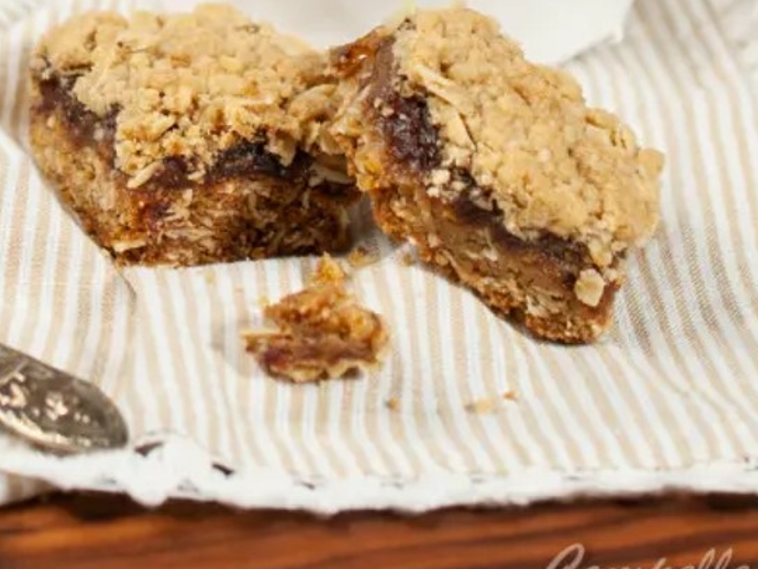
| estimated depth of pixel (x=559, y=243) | 73.0 cm |
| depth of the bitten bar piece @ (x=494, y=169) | 72.9 cm |
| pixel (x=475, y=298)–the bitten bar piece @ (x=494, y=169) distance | 3.0 cm |
